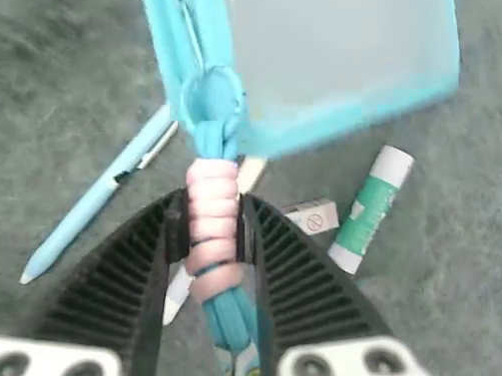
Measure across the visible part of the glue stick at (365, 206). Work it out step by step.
Real span ≈ 2.0 cm
Edges: (354, 201), (384, 216)
Apparent span = √((384 - 354)² + (216 - 201)²) = 34 px
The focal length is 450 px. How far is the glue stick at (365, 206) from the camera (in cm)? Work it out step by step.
Depth = focal length · real span / apparent span = 450 · 2.0 / 34 = 26.5 cm
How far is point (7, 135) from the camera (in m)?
0.25
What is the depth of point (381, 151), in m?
0.29
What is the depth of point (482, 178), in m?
0.32
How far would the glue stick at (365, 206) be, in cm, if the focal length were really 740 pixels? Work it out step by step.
Depth = focal length · real span / apparent span = 740 · 2.0 / 34 = 43.5 cm
